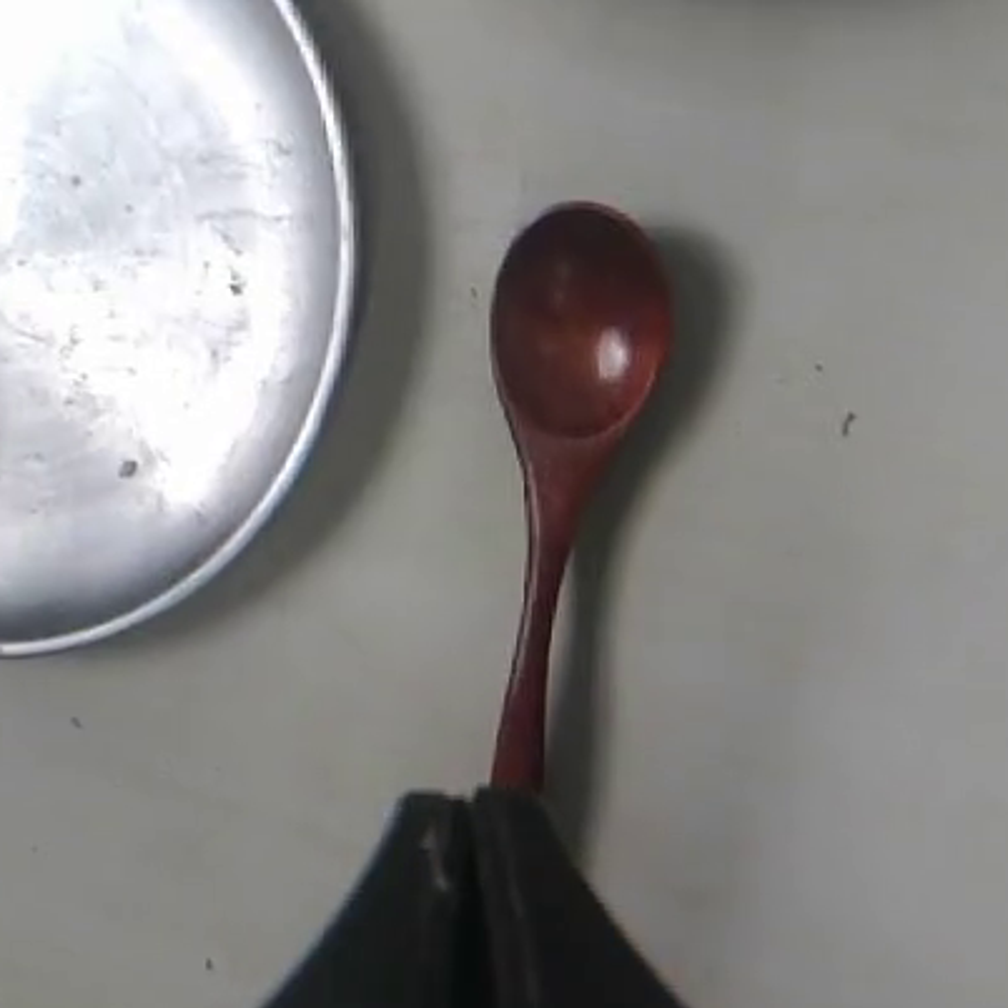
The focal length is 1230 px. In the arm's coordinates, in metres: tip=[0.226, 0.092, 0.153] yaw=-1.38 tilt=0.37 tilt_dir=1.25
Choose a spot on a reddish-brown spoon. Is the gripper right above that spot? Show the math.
Reddish-brown spoon: at (580, 319)
Spot straight below the gripper: (703, 573)
Error right in the image ≈ -0.027 m
Error up in the image ≈ 0.055 m
Image right, in the arm's axes = (cos(yaw), sin(yaw)) = (cos(-1.38), sin(-1.38)) = (0.190, -0.982)
Image up, in the arm's axes = (-sin(yaw), cos(yaw)) = (0.982, 0.190)
Move = error right * image right + error up * image up = -0.027 * (0.190, -0.982) + 0.055 * (0.982, 0.190) = (0.049, 0.037) m
New position = tip + move = (0.226, 0.092) + (0.049, 0.037) = (0.275, 0.129) m
Distance to move = sqrt(0.049^2 + 0.037^2) = 0.061 m
Lined up (within 0.02 m)? 0.061 >= 0.02, so no
